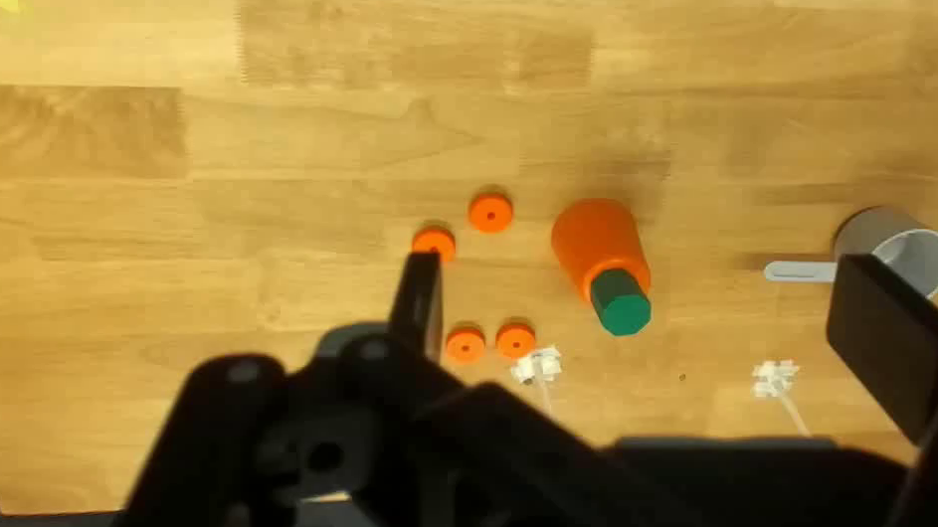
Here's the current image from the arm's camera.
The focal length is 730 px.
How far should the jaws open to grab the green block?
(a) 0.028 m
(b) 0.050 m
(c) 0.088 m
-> b
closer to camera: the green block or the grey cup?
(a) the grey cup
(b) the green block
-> b
